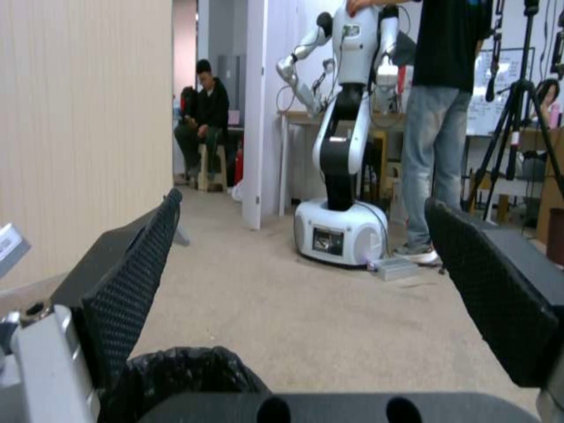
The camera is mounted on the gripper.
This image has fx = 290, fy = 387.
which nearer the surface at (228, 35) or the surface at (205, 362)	The surface at (205, 362)
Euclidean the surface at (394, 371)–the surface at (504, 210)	2.66 meters
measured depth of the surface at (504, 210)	2.73 meters
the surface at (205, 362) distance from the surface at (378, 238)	1.27 meters
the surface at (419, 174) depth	1.58 meters
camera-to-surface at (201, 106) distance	3.17 meters
